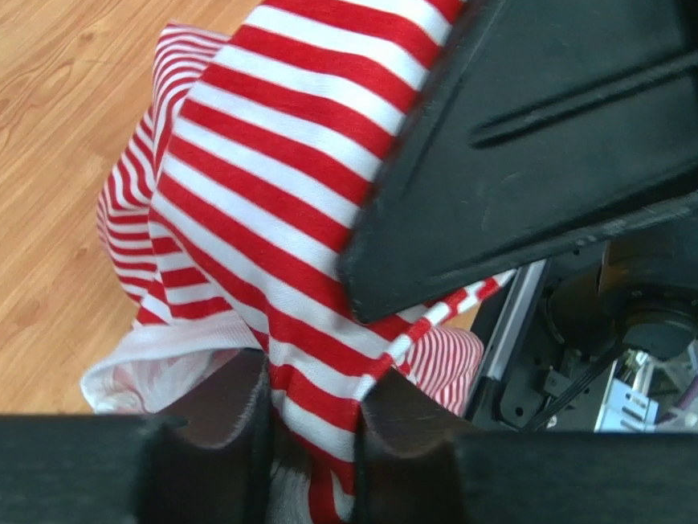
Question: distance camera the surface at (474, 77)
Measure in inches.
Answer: 3.5 in

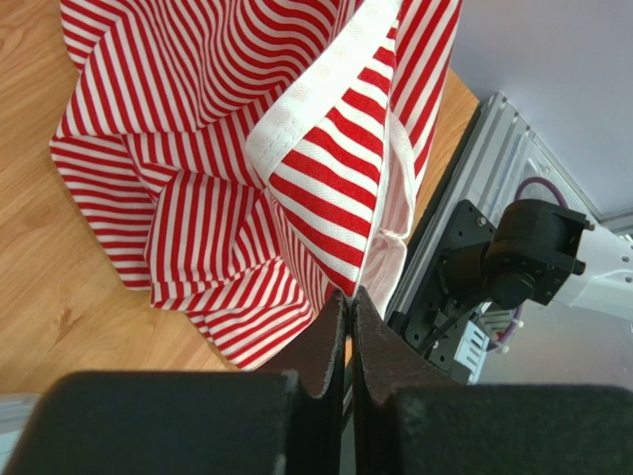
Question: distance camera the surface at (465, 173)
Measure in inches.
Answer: 20.8 in

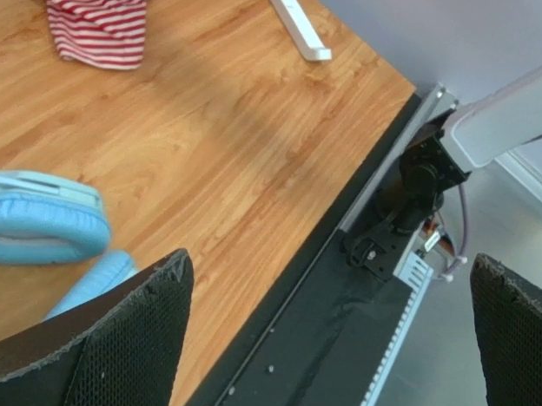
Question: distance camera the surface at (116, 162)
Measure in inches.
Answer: 22.8 in

